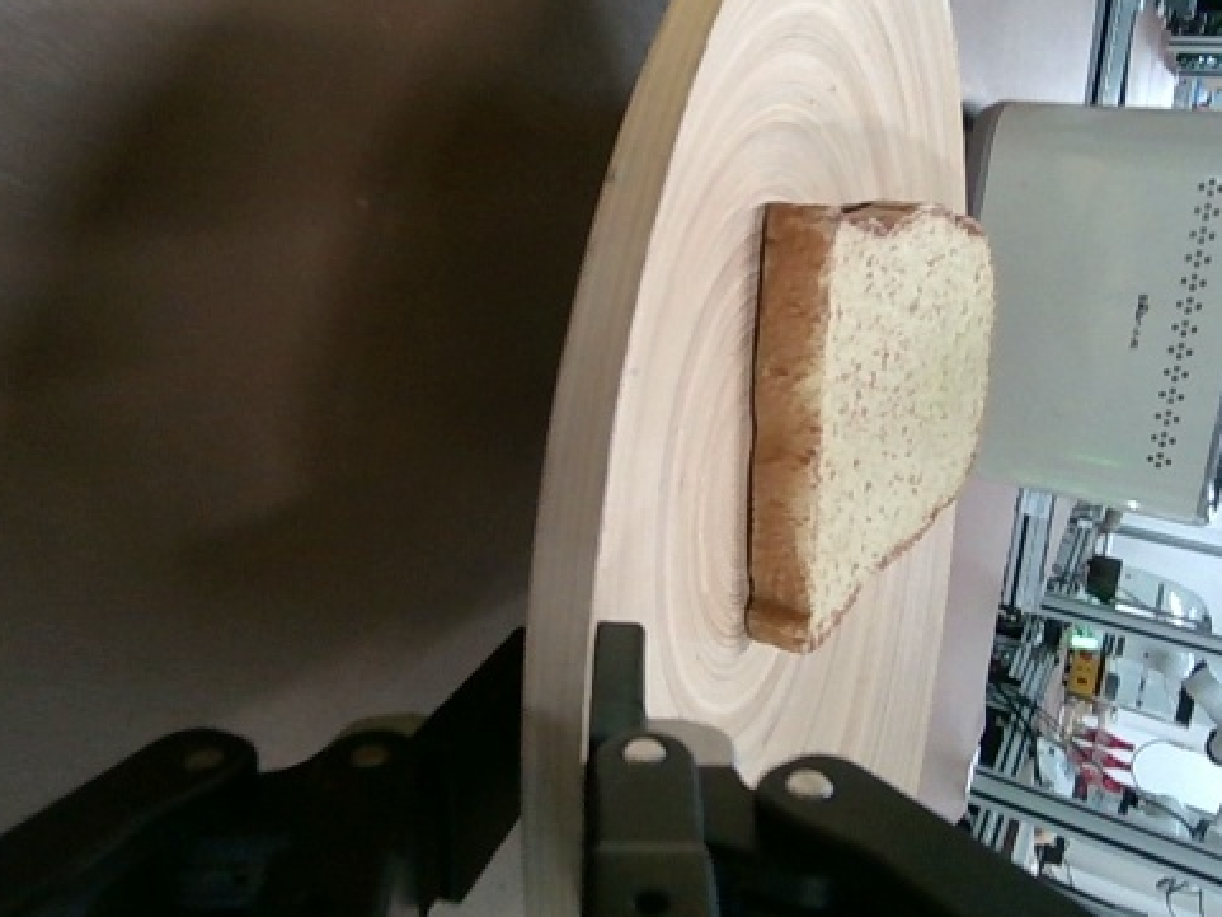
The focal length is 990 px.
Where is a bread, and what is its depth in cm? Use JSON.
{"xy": [875, 290], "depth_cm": 25.3}
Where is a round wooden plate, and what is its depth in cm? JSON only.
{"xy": [801, 82], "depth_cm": 22.8}
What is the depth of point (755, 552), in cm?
25.1
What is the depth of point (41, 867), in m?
0.091
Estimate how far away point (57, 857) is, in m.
0.093
